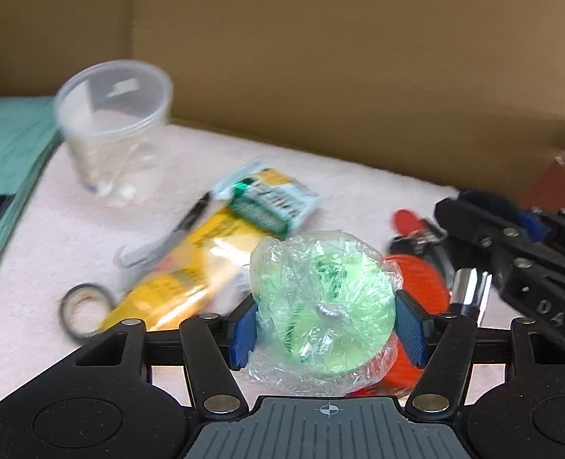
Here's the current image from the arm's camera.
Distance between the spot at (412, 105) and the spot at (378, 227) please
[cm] 14.1 cm
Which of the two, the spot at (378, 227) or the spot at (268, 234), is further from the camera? the spot at (378, 227)
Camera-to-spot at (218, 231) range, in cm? 25.8 cm
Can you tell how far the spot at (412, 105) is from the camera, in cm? 34.0 cm
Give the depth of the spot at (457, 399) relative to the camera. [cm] 6.0 cm
